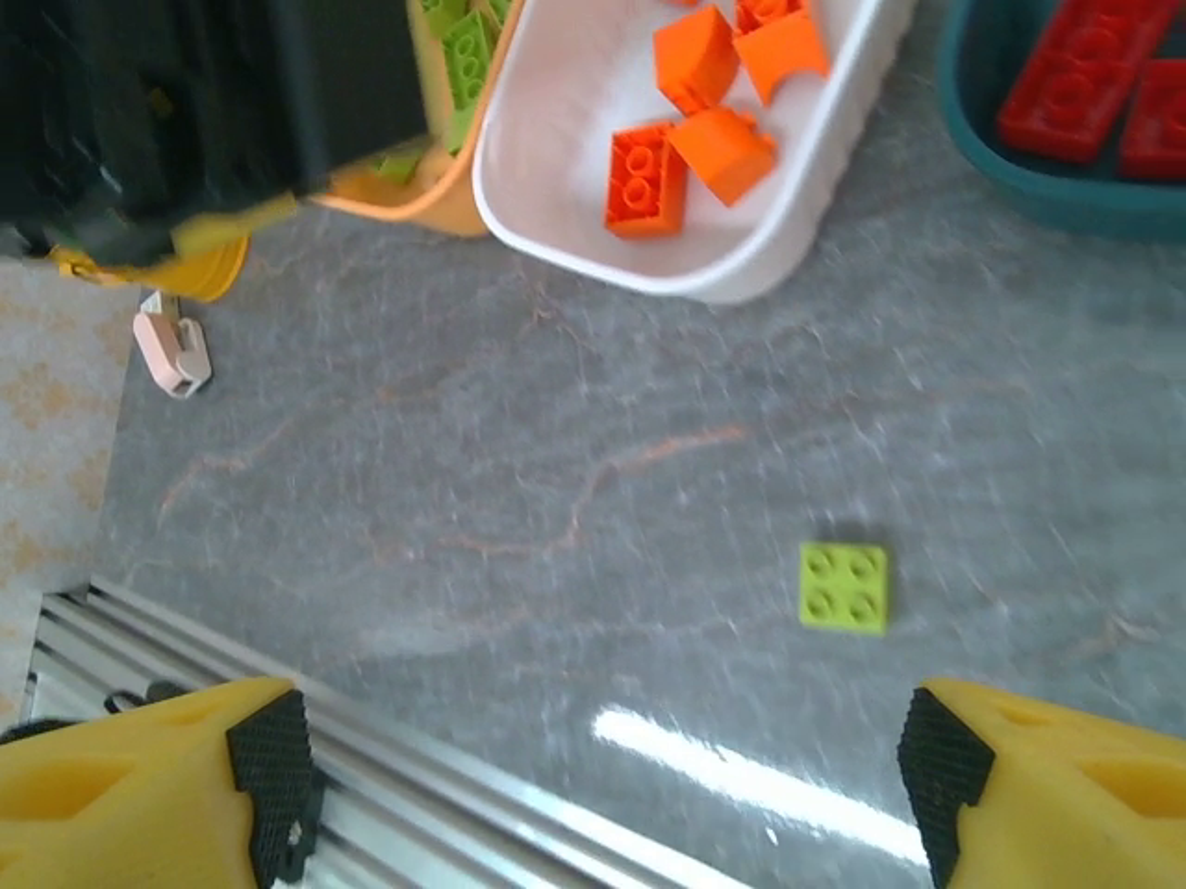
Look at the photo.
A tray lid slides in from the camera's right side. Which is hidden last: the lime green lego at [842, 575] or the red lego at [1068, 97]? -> the lime green lego
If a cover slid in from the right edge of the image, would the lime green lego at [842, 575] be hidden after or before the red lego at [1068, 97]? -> after
